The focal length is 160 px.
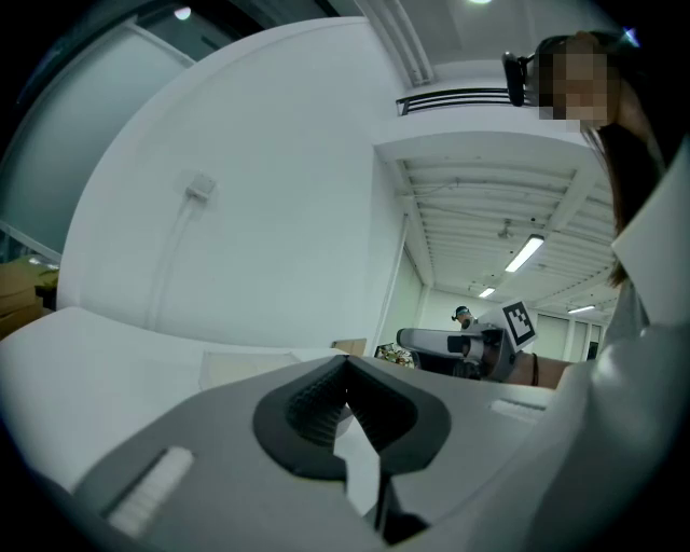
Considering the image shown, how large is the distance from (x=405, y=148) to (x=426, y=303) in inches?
178.80

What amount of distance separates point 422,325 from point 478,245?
2998 mm

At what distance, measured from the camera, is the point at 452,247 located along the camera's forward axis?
2.75 m

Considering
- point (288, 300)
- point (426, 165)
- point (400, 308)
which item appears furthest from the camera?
point (400, 308)

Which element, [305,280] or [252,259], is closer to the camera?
[252,259]

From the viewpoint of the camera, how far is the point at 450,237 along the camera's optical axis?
2507 mm

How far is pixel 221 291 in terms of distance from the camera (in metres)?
0.53

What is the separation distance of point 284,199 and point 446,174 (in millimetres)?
1788

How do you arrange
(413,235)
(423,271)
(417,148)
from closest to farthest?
(417,148) → (413,235) → (423,271)

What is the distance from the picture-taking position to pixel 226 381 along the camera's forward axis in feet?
0.70

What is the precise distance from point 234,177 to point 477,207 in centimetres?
244.8

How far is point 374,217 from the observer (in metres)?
1.39

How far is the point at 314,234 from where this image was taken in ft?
2.86

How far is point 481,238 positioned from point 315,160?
2.71 meters

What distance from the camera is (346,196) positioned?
104.1 cm

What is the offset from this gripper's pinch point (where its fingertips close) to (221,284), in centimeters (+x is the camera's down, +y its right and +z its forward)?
(-2.1, -47.7, 42.0)

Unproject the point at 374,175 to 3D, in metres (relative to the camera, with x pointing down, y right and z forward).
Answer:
(-0.893, 0.259, 1.298)

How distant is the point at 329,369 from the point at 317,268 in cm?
86.0

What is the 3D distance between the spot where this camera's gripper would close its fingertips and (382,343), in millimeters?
2874

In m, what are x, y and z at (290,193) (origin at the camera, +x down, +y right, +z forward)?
(-0.393, -0.261, 0.707)

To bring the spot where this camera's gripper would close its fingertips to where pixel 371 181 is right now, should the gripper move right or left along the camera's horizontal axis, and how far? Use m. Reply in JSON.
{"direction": "right", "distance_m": 0.215}

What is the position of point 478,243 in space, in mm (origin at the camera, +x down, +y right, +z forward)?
(-550, 2237, 2273)

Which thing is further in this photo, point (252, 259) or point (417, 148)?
point (417, 148)

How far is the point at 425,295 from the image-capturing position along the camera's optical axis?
4.61 metres

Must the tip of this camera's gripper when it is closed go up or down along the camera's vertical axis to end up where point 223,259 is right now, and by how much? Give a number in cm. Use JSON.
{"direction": "up", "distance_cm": 11.5}

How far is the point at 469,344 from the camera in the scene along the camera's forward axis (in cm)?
15.5

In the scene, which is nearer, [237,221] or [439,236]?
[237,221]
